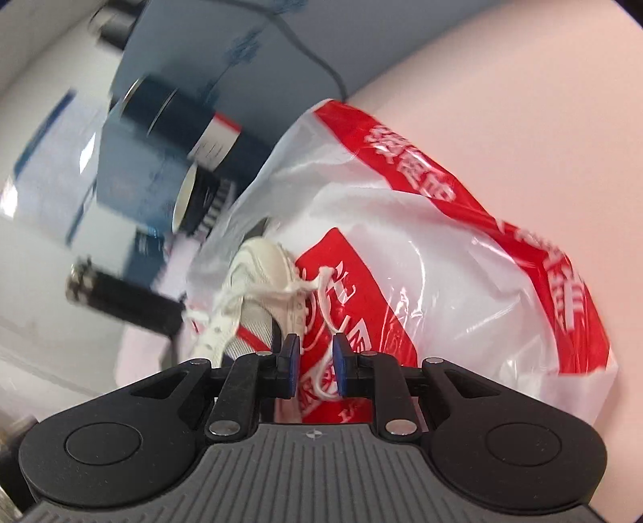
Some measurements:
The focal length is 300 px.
Q: If I'm looking through this camera, how far away is point (85, 297)? Give it in centimetres.
A: 37.5
Q: Estimate the camera's range to point (424, 167). Give it in centimetres.
A: 18.3
Q: Guess how far point (503, 58) is from the lens. Give it in centimetres.
A: 16.9
Q: Tell me if point (412, 221) is nearer to the camera than 30 centimeters.
A: Yes.
Q: Please report the distance between the lens and point (315, 351). Give it in centimetres.
A: 21.1
